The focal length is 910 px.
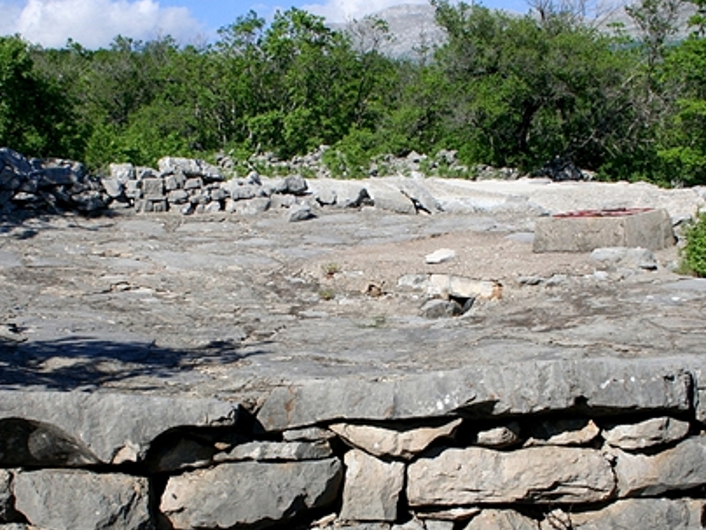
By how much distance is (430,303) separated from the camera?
584 centimetres

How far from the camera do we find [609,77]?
1927 centimetres

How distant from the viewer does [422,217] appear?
1025 cm

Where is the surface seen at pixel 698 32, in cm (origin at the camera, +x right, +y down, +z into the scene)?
(680, -459, 1824)

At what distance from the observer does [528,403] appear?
328 centimetres

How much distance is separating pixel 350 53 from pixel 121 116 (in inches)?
309

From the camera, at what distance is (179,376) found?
12.8ft

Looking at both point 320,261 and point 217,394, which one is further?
point 320,261

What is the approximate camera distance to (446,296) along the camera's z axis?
20.8 ft

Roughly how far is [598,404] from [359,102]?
19.6 metres

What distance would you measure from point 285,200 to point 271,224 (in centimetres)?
115

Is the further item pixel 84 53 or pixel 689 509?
pixel 84 53

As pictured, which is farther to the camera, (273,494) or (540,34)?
(540,34)

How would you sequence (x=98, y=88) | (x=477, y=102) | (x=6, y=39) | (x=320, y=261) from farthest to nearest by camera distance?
(x=98, y=88)
(x=477, y=102)
(x=6, y=39)
(x=320, y=261)

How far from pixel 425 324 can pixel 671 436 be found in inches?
76.2

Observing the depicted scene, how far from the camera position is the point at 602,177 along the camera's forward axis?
63.3 ft

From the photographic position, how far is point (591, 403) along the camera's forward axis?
10.9 feet

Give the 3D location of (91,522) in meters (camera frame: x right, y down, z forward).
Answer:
(-0.89, 0.87, 3.07)

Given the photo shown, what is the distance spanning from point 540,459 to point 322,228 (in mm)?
6430

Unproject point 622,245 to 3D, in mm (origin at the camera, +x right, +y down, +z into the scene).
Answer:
(2093, -151, 7176)

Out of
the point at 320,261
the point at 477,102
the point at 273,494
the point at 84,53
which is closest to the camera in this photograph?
the point at 273,494

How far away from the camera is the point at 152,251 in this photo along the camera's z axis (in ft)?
27.2

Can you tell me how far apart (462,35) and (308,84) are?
3.81 m
